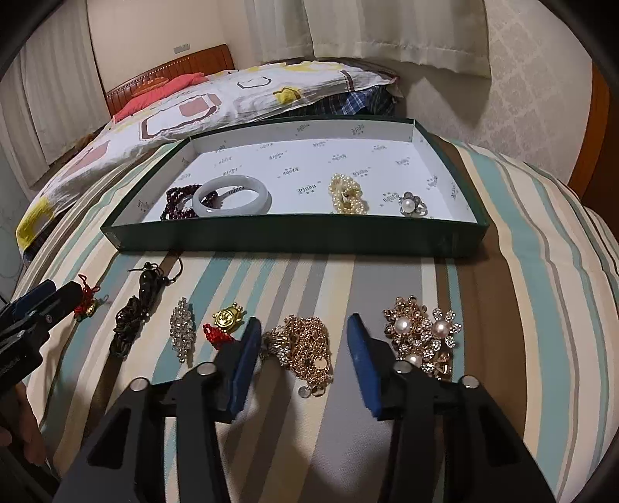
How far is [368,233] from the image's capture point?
139 mm

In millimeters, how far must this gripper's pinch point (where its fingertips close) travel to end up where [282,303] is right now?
22

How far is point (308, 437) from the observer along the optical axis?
0.092 metres

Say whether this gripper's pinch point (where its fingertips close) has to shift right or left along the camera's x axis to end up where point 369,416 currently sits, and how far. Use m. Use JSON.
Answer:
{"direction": "right", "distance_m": 0.031}

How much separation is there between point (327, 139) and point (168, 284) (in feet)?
0.841

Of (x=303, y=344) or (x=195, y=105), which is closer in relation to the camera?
(x=303, y=344)

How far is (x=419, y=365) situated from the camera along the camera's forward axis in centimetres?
9.9

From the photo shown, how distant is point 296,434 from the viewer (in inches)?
3.67

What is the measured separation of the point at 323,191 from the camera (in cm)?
20.7

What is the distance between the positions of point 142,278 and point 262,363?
11.4cm

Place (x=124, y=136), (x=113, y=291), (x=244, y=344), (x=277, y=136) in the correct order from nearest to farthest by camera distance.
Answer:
(x=244, y=344)
(x=113, y=291)
(x=277, y=136)
(x=124, y=136)

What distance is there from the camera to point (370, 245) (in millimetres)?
148

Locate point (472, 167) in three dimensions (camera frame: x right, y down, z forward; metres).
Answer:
(0.205, -0.118, 0.214)

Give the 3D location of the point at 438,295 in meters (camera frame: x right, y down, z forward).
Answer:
(0.085, 0.019, 0.131)

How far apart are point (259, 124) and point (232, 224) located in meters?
0.213

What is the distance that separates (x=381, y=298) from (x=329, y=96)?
75.9cm

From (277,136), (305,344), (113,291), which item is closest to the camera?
(305,344)

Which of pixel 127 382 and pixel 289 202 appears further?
pixel 289 202

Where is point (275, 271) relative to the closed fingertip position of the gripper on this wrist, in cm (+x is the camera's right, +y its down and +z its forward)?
(-1.9, -3.2, 2.8)

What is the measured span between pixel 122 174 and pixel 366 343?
543 mm

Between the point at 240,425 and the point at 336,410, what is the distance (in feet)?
0.161

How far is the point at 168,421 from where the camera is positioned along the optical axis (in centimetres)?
9.6

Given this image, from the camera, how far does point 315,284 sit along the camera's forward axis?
0.483 ft

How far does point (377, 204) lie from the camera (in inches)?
7.41

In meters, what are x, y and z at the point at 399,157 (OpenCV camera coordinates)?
(0.112, -0.125, 0.239)

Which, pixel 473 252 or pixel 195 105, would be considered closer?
pixel 473 252

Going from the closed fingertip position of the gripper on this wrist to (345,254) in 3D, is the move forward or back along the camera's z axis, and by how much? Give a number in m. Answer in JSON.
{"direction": "forward", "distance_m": 0.030}
